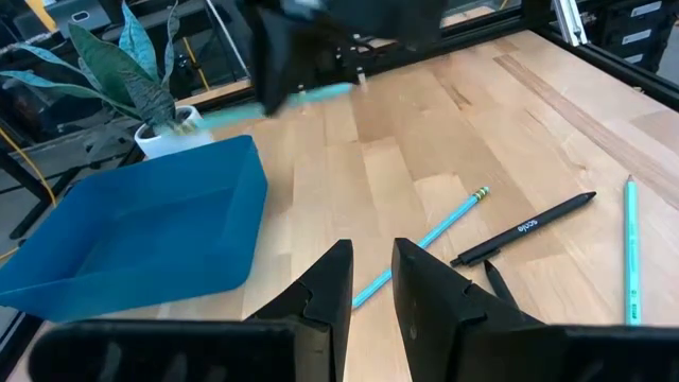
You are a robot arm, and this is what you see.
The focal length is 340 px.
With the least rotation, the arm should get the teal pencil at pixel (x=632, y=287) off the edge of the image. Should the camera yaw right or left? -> left
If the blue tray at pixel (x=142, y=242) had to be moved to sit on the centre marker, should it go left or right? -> right
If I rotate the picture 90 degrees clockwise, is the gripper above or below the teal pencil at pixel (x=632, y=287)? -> above
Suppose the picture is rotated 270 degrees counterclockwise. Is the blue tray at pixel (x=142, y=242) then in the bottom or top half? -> top
